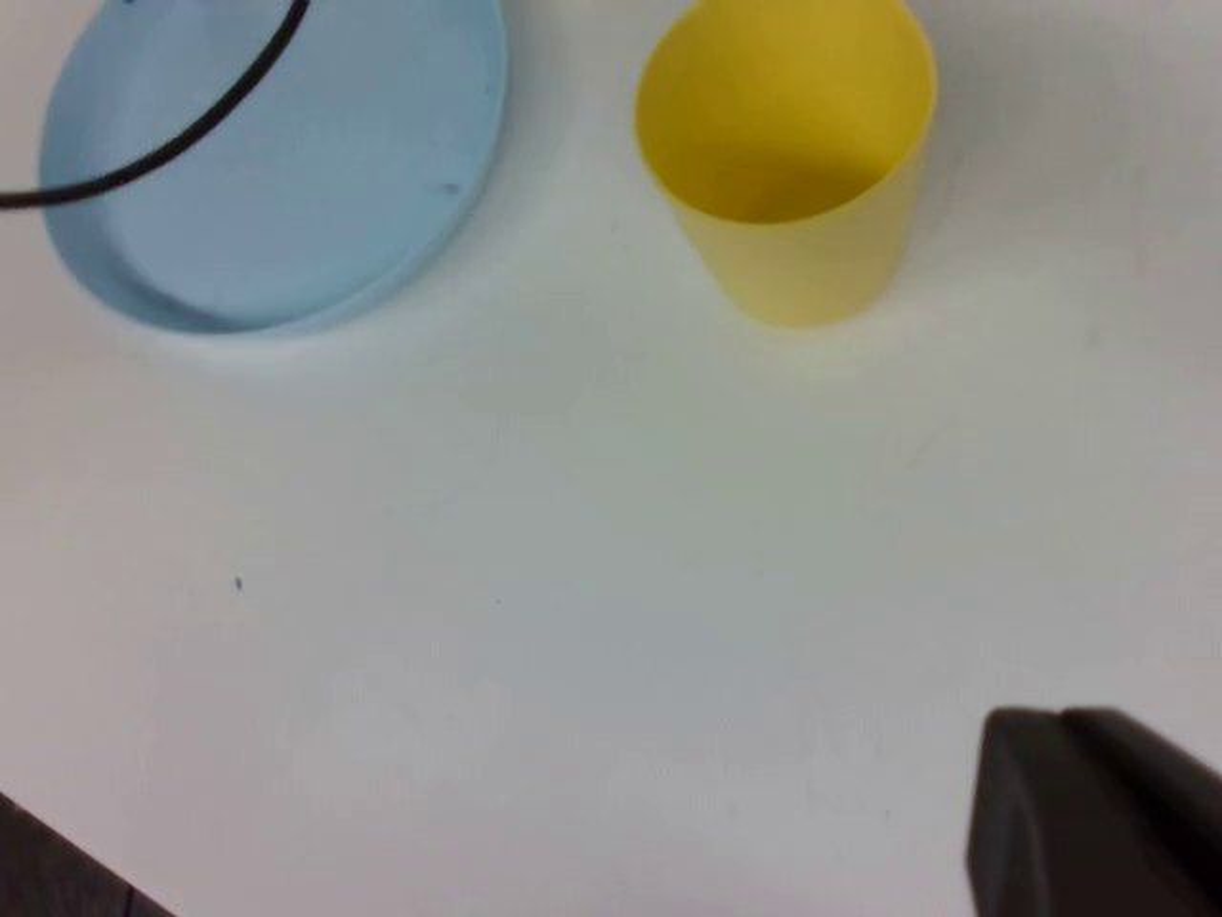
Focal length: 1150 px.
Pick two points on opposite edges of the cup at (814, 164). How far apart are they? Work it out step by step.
Real span ≈ 7.1 cm
Edge pixels: (646, 164), (921, 164)
Span in pixels = 921 - 646 = 275 px
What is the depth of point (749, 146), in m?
0.356
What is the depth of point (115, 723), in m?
0.387
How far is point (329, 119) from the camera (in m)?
0.430
